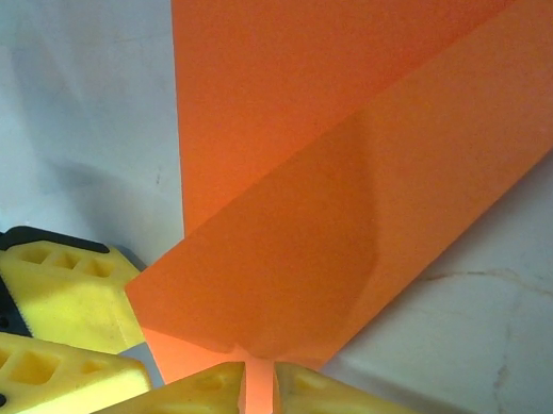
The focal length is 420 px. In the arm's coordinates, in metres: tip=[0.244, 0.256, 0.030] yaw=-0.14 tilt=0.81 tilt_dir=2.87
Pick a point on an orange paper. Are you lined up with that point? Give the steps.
Orange paper: pixel (341, 189)
Where the gripper would land if lowered straight down: (300, 355)
Error right in the picture ≈ 0.008 m
Error up in the picture ≈ 0.044 m
Picture right, in the arm's axes = (cos(yaw), sin(yaw)) = (cos(-0.14), sin(-0.14)) = (0.990, -0.140)
Picture up, in the arm's axes = (-sin(yaw), cos(yaw)) = (0.140, 0.990)
Move = error right · picture right + error up · picture up = 0.008 · (0.990, -0.140) + 0.044 · (0.140, 0.990) = (0.014, 0.042) m
Goal = tip + move = (0.244, 0.256) + (0.014, 0.042) = (0.258, 0.298) m
Distance to move = √(0.014² + 0.042²) = 0.044 m
Lined up (within 0.02 m)? 0.044 ≥ 0.02, so no
